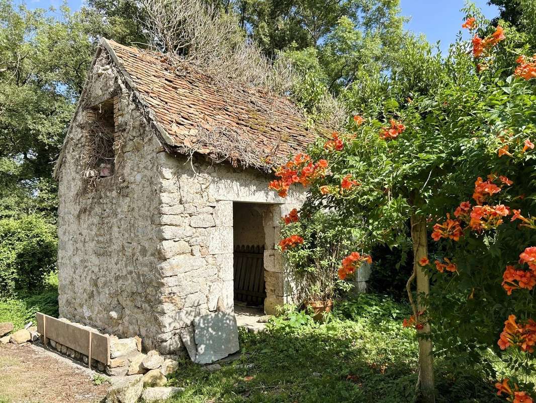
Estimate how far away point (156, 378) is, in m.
4.69
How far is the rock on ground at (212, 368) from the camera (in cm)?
501.6
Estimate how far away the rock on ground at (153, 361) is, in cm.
506.2
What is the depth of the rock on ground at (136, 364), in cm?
513.3
